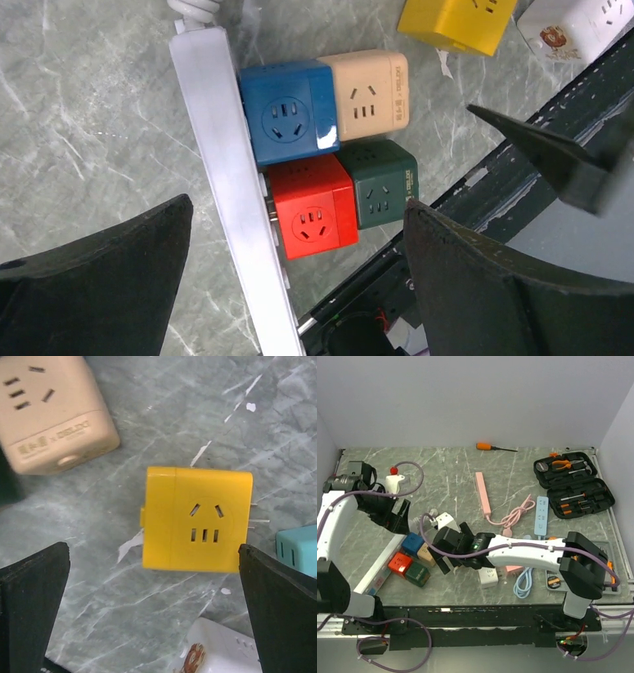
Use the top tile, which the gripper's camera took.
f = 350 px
forward fingertip travel left to the white power strip @ (x=226, y=152):
5.6 centimeters.
hand lateral shift for the white power strip @ (x=226, y=152):
Left by 4.5 centimeters.
